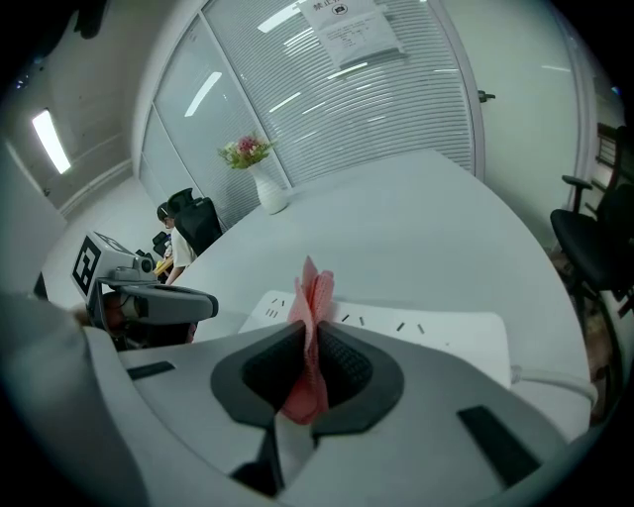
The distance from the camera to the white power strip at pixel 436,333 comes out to 8 cm.
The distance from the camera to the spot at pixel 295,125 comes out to 73 cm.
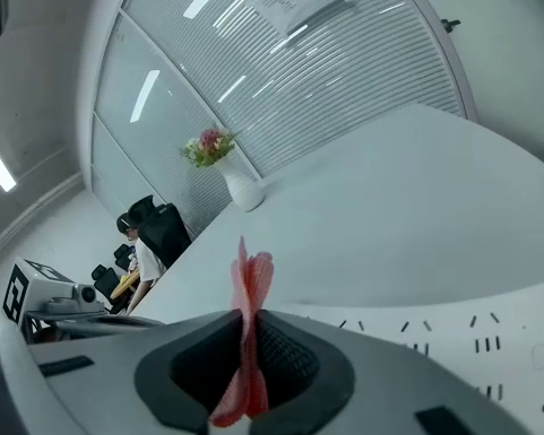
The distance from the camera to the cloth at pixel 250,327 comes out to 9 cm.
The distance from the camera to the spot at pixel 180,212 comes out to 163 cm.
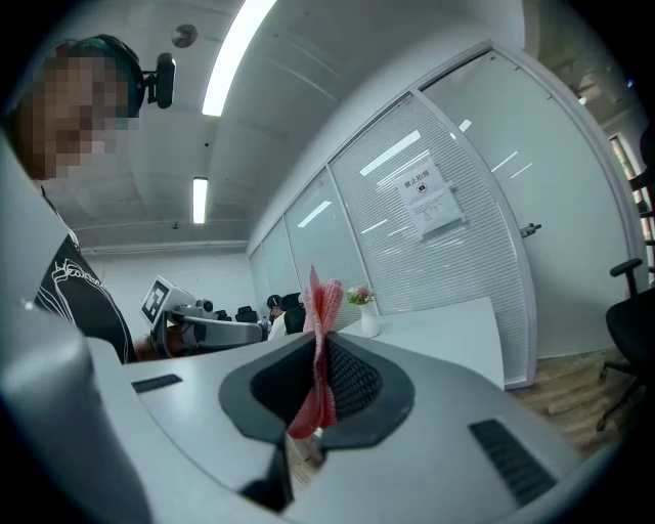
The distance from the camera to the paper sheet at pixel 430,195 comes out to 95 cm.
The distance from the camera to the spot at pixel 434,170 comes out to 90 cm.
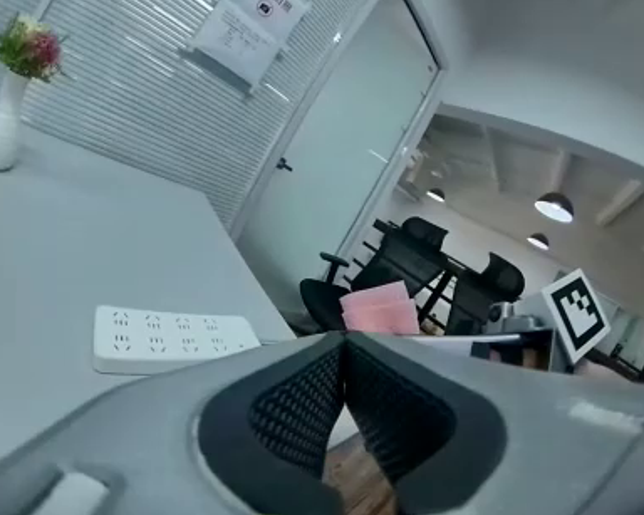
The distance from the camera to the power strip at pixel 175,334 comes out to 33 cm.
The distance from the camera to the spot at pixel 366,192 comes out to 194 cm.
